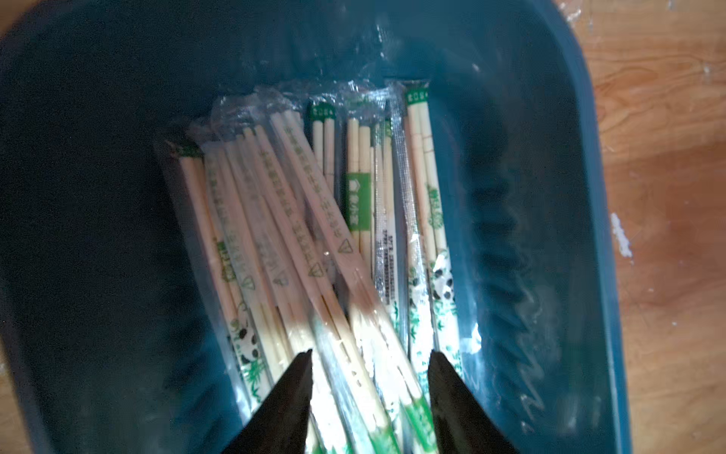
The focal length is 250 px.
[INFO] distance camera to the surface at (133, 58): 7.4 centimeters
[INFO] the surface at (517, 388) camera range: 12.8 centimeters
[INFO] the surface at (638, 293) or the surface at (214, 118) farther away: the surface at (638, 293)
[INFO] distance between the surface at (638, 293) and the surface at (353, 167): 18.5 centimeters
[INFO] point-to-point distance the surface at (133, 58)–the surface at (578, 208): 14.4 centimeters
